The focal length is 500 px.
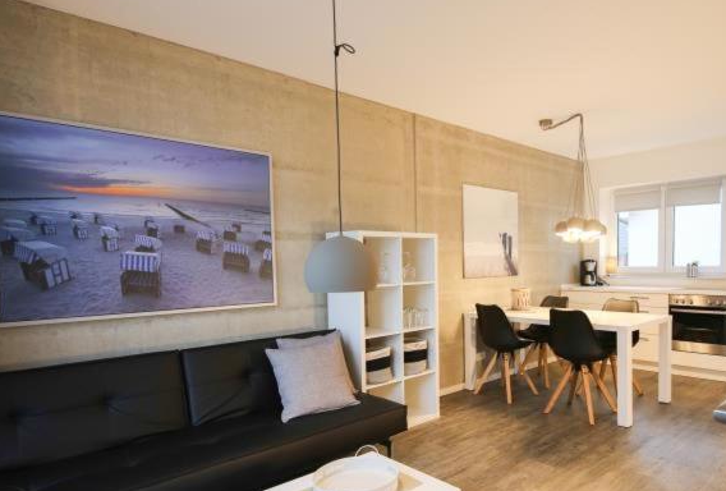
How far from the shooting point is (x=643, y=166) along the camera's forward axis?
5.51m

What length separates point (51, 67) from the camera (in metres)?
2.96

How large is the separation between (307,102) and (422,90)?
2.78 feet

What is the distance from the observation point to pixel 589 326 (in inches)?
140

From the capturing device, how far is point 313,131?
382 centimetres

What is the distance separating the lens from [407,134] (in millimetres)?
4410

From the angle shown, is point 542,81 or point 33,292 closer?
point 33,292

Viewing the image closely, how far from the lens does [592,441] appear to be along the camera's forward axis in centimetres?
320

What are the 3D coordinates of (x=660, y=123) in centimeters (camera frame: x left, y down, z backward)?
(-281, -114, -442)

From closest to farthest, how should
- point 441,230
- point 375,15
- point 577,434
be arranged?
point 375,15
point 577,434
point 441,230

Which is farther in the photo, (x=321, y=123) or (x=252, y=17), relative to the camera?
(x=321, y=123)

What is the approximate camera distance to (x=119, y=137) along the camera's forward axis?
3070mm

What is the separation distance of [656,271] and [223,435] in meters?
5.10

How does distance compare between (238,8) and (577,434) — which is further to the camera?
(577,434)

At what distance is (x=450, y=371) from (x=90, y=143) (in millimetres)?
3291

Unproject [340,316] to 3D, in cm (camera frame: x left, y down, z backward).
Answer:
(12, 53, -369)

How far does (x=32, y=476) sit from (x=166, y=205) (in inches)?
58.9

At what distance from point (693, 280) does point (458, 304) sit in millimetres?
2793

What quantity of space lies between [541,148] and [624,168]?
1.08 m

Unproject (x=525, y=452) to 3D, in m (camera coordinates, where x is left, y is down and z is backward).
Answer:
(-1.11, 1.40, -3.13)

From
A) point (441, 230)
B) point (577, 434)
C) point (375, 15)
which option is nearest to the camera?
point (375, 15)

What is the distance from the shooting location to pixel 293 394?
2.99 m

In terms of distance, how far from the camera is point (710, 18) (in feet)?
8.30
